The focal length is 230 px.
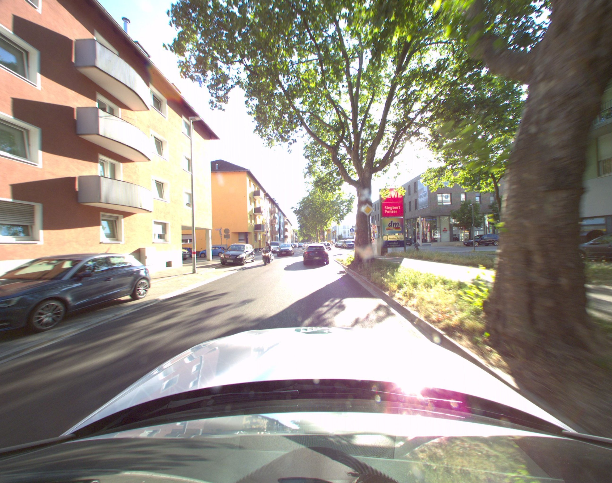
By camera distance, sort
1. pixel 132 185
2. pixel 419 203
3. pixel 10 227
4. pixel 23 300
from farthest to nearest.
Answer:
1. pixel 419 203
2. pixel 132 185
3. pixel 10 227
4. pixel 23 300

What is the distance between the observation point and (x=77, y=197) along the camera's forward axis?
924 cm

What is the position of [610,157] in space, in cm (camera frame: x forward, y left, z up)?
(1556, -2043, 555)

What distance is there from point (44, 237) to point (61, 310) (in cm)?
553

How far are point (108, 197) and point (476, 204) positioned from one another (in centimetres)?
4162

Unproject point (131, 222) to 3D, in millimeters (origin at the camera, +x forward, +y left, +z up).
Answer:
(11976, 9370, 892)

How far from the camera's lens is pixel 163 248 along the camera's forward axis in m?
14.5

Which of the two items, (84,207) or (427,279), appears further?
(84,207)

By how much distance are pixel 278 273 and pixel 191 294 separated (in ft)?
15.3

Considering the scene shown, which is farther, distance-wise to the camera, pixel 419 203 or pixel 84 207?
pixel 419 203

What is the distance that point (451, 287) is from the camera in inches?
222

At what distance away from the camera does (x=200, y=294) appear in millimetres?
7415

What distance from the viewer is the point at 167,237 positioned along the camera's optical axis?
1511cm

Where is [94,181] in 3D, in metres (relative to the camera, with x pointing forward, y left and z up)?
(9.25, 8.74, 2.34)

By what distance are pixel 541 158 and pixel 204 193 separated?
21.7 meters

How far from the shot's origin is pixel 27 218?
7.77 m

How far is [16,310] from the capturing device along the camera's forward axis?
4113 millimetres

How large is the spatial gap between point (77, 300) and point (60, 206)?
604 centimetres

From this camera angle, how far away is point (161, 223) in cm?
1467

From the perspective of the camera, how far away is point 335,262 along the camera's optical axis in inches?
670

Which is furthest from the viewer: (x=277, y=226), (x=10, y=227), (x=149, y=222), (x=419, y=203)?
(x=277, y=226)

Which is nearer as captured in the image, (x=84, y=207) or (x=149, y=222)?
(x=84, y=207)

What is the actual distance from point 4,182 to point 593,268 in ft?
59.9
